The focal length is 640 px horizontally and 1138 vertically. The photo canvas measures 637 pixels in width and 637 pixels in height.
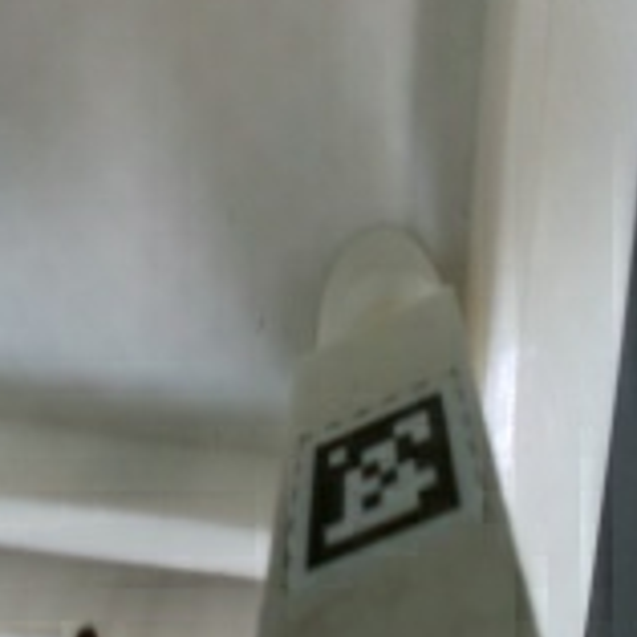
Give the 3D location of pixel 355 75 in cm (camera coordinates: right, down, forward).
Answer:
(0.8, -3.2, 14.9)

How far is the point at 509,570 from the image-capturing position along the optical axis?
7.1 cm

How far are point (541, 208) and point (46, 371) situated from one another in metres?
0.118

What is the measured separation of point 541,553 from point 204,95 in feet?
0.311

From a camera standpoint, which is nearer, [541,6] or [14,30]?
[541,6]

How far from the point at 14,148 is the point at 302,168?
0.220 ft

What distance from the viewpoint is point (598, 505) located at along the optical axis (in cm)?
13.4

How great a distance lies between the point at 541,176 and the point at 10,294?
123 mm

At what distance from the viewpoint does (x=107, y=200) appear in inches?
6.05

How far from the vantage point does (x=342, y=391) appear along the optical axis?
110 mm

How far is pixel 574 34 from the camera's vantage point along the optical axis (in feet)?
0.398

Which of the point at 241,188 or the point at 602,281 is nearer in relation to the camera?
the point at 602,281

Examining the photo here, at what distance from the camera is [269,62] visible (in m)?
0.149

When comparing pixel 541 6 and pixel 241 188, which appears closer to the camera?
pixel 541 6

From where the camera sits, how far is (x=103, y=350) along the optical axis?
0.159 m

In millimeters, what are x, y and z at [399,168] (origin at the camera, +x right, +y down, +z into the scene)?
(19, -20, 152)

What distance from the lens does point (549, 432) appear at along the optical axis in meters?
0.132

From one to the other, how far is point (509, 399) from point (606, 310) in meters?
0.021

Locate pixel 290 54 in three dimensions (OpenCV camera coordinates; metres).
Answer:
(-0.007, -0.034, 0.149)

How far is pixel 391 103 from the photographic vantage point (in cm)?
15.0
